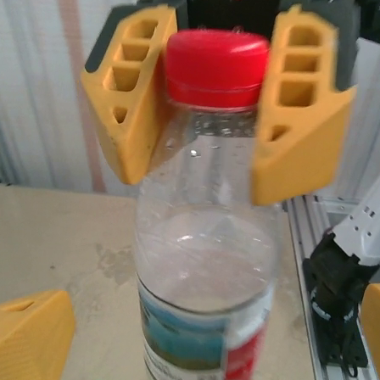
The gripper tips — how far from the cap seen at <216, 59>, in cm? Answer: ~6.8 cm
